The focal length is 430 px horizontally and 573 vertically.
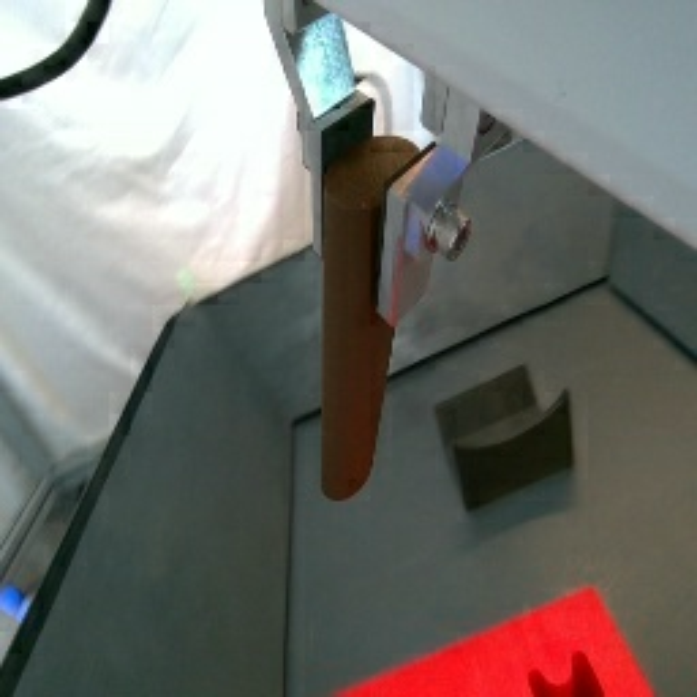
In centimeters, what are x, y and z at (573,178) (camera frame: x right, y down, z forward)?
(36.3, -20.2, 65.9)

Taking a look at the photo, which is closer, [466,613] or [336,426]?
[336,426]

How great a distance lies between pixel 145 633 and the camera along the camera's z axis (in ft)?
1.193

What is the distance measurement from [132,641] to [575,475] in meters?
0.438

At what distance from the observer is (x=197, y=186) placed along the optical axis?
2.494 ft

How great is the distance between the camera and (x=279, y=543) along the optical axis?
507 mm

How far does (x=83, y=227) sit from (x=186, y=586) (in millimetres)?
586

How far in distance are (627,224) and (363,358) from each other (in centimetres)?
63.6

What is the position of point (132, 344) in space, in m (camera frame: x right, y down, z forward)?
(-0.417, -0.011, 0.851)

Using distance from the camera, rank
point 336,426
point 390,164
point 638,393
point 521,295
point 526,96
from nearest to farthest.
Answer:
point 526,96 → point 390,164 → point 336,426 → point 638,393 → point 521,295

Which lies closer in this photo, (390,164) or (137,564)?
(390,164)

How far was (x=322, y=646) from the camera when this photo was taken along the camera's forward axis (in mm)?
420

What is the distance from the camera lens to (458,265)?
666 millimetres

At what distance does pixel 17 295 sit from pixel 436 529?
2.711 ft

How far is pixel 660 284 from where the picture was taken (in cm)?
53.8

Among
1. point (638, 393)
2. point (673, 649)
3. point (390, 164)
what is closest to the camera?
point (390, 164)

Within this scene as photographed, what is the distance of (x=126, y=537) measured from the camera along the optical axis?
408mm

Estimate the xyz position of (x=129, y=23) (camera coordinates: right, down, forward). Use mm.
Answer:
(-338, -395, 676)

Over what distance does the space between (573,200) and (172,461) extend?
63.7 centimetres

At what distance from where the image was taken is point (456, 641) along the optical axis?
37.8 centimetres

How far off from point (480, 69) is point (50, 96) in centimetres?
85.0

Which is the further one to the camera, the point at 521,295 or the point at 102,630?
the point at 521,295

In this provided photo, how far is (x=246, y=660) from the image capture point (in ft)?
1.299
